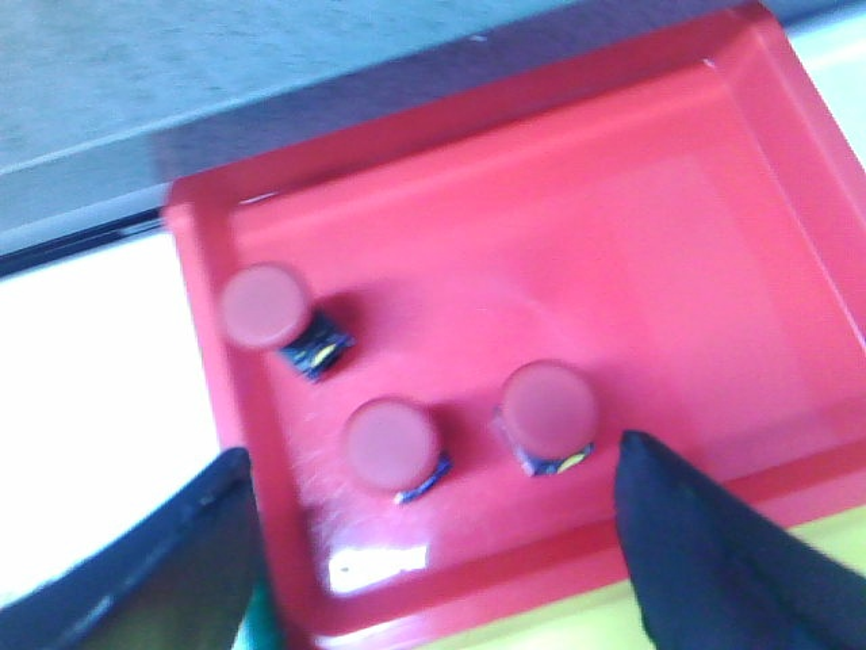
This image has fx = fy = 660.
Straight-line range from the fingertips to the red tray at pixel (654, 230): 0.266m.
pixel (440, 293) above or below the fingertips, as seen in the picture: Above.
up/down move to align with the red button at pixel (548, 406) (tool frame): Down 0.052m.
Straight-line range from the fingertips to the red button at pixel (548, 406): 0.142m.
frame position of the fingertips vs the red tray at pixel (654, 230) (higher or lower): Lower.
